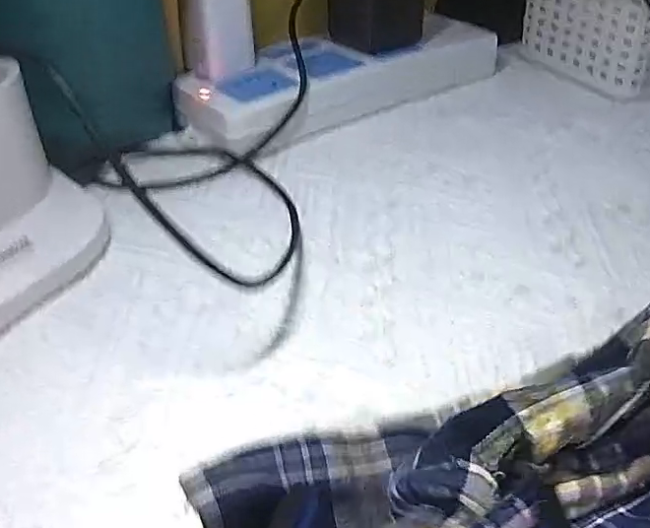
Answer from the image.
Please tell me whether point (615, 468) or point (58, 288) is farther from the camera.
Point (58, 288).
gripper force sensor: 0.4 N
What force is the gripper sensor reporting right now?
The gripper force sensor reads 0.4 N.
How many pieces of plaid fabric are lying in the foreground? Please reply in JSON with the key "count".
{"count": 1}
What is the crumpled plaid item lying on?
The white surface
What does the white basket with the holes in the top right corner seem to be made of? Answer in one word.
Plastic
Point (310, 263) vs the power strip at (341, 78): is the first one farther from the camera? (yes/no)
No.
Point (287, 231) or point (201, 133), which one's closer?
Point (287, 231).
